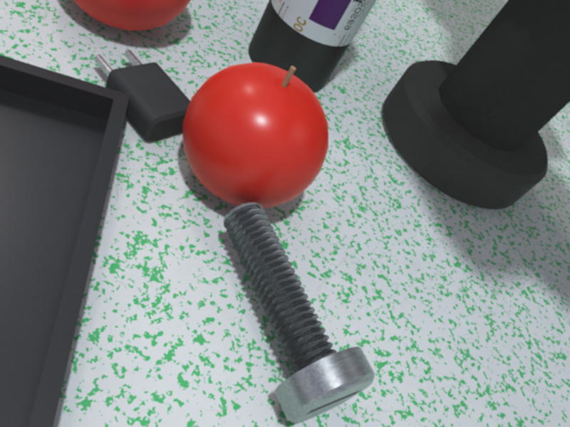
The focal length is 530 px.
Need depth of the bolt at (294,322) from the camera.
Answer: Its depth is about 21.1 centimetres.
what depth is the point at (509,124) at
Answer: Looks like 33.9 centimetres.
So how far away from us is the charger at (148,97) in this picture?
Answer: Depth: 26.8 centimetres.
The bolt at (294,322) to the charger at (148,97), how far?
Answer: It's about 13.7 centimetres.
